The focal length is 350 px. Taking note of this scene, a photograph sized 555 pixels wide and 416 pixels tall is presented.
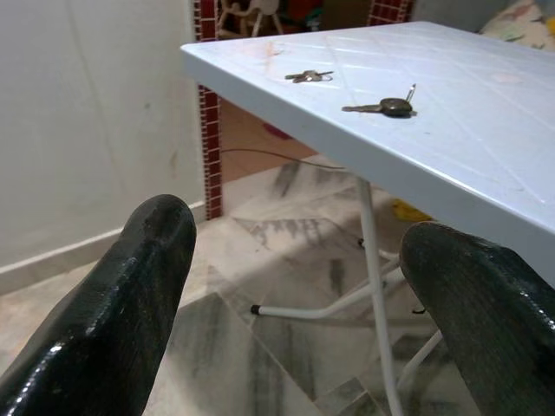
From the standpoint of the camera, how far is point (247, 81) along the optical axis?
456 millimetres

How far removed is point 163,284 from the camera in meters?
0.08

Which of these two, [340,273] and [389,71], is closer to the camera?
[389,71]

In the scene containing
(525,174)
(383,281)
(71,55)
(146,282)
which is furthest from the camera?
(71,55)

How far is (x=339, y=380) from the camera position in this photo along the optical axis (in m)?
0.88

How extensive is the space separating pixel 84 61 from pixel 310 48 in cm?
59.1

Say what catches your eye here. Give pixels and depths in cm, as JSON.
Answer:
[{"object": "white table leg", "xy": [375, 287], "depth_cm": 69.1}]

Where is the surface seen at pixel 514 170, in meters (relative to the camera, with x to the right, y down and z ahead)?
(0.209, -0.032, 0.314)

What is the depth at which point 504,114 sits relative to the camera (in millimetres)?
433

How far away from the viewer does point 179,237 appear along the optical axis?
0.292 ft

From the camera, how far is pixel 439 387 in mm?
879

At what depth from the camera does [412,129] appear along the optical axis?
1.215 feet

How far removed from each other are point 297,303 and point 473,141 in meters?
0.78

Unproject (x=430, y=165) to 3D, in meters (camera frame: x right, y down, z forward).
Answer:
(0.131, -0.035, 0.308)

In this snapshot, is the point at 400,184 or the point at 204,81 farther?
the point at 204,81

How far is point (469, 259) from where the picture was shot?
7.5 cm

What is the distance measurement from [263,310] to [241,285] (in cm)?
12.7

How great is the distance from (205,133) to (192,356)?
0.65m
